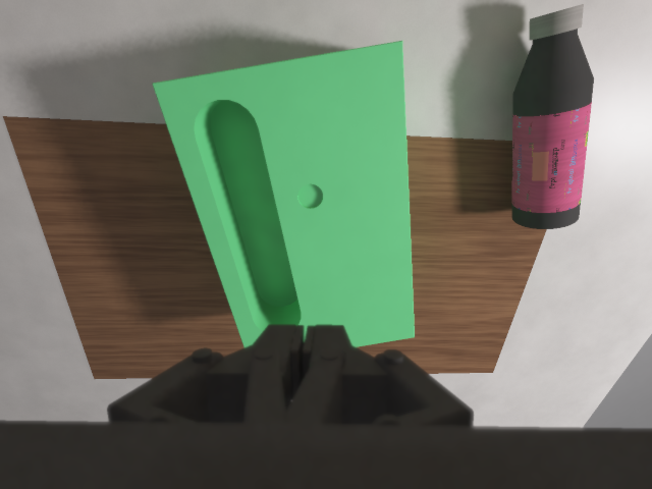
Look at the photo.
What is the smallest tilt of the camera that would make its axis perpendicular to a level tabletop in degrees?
26 deg.
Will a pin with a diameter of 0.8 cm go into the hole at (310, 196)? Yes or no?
Yes.
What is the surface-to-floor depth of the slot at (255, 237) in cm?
3.7 cm.
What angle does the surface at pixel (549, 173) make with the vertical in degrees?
60 deg.
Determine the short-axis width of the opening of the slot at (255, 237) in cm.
3.8 cm.
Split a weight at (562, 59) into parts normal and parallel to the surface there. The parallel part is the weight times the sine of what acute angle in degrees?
26 deg.
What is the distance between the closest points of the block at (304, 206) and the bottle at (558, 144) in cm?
9.9 cm.
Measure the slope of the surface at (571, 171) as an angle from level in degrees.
5 deg.
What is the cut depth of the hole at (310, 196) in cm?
0.3 cm.
